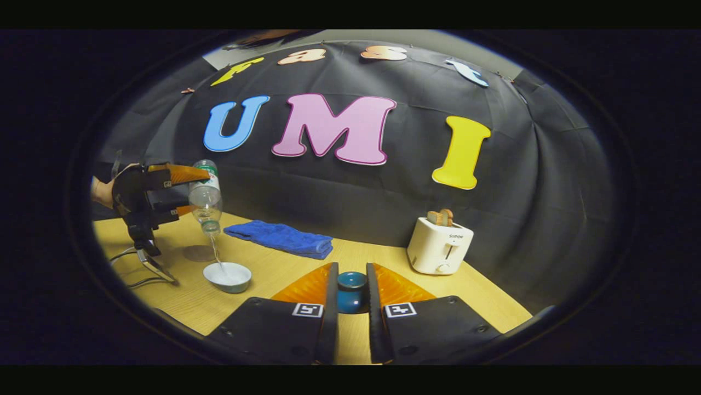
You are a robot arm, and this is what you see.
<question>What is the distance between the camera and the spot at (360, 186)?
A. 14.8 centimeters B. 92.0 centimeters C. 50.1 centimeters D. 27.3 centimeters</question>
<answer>C</answer>
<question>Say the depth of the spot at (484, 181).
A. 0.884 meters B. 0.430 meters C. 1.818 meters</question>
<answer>B</answer>
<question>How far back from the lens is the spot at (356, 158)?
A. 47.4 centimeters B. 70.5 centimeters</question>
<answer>A</answer>
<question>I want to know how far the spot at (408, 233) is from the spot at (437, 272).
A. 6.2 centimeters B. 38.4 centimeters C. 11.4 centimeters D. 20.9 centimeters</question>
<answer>D</answer>
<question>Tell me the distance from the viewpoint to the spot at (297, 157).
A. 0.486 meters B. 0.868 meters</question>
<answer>A</answer>
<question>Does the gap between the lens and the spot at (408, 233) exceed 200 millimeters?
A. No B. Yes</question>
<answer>B</answer>
